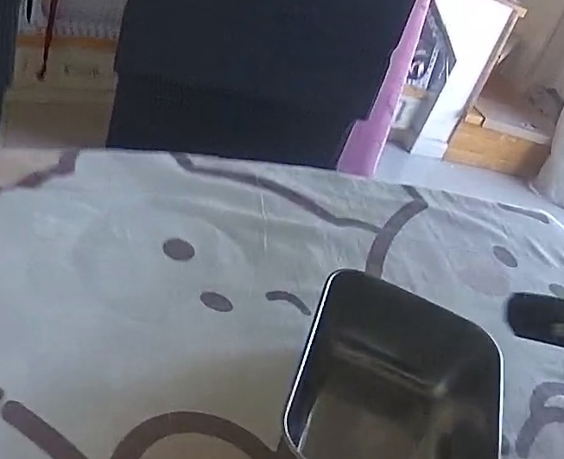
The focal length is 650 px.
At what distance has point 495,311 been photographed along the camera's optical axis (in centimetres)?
45.1

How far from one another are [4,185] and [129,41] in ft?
1.751

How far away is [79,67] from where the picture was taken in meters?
1.879

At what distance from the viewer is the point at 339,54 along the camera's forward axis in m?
0.916

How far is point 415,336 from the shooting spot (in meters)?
0.355

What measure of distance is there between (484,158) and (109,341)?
2445mm

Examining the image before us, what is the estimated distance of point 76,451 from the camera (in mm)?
261

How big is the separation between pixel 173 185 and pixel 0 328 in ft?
0.564

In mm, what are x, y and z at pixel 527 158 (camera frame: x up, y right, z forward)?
(342, 1032, 2607)

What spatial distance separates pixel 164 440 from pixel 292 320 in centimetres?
11.7

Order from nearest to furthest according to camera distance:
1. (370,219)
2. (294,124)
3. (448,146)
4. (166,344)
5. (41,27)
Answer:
(166,344), (370,219), (294,124), (41,27), (448,146)

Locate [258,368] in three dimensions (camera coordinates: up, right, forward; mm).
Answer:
(-73, -12, 335)

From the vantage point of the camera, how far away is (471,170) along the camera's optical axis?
8.267ft

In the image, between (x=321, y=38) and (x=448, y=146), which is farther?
(x=448, y=146)

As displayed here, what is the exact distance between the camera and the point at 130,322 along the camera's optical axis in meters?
0.331

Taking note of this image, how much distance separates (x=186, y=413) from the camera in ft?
0.974

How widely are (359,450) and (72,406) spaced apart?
14.5 cm

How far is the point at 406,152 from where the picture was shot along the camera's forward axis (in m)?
2.452

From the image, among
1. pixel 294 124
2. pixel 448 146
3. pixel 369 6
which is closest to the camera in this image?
pixel 369 6

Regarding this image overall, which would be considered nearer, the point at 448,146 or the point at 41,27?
the point at 41,27

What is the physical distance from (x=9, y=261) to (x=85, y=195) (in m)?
0.080

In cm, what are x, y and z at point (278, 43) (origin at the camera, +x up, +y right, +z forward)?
(26.7, 0.0, 89.6)

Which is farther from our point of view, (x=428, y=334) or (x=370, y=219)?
(x=370, y=219)
